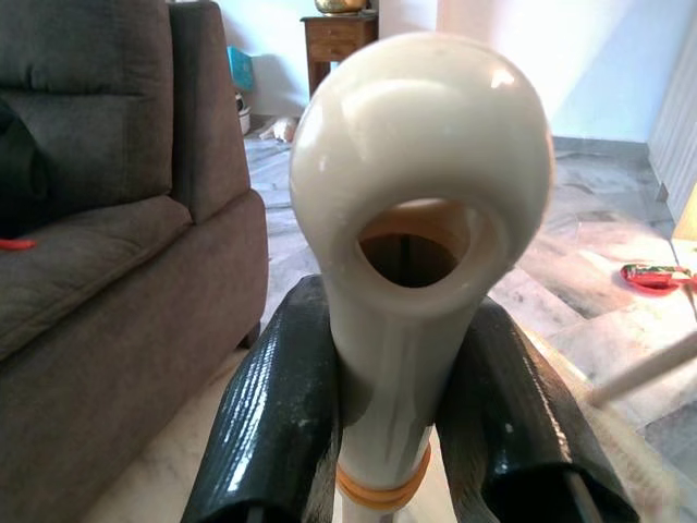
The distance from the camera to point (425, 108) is 7.0cm.
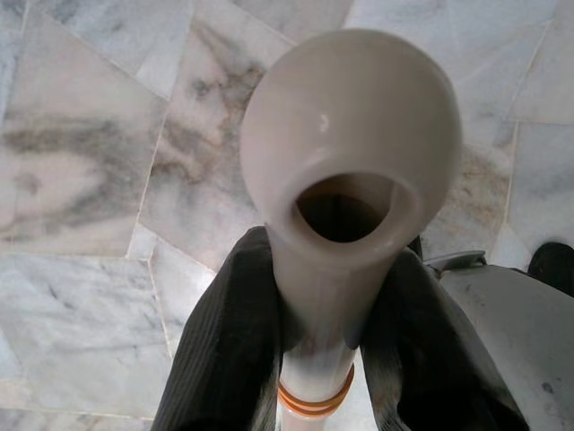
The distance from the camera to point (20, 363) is 77.2cm.
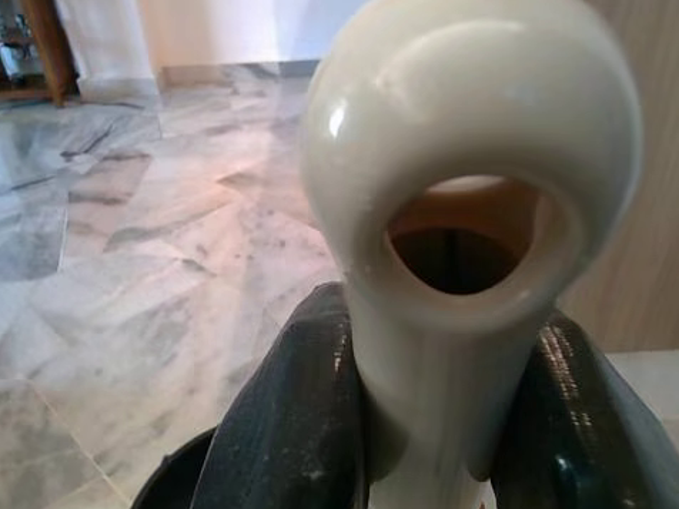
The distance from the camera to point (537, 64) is 6.5cm.
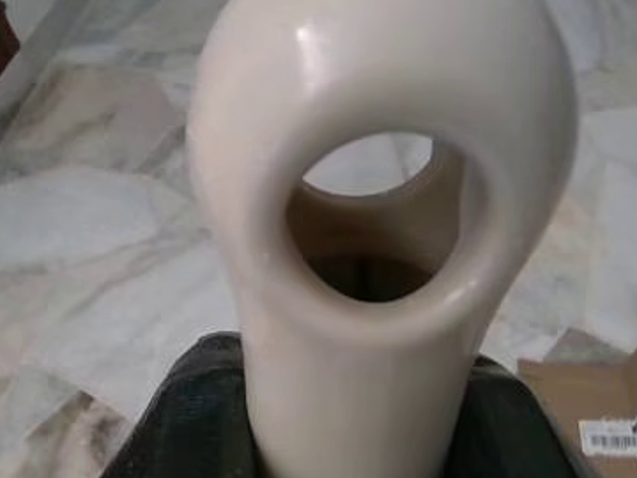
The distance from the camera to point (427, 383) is 6.1cm.
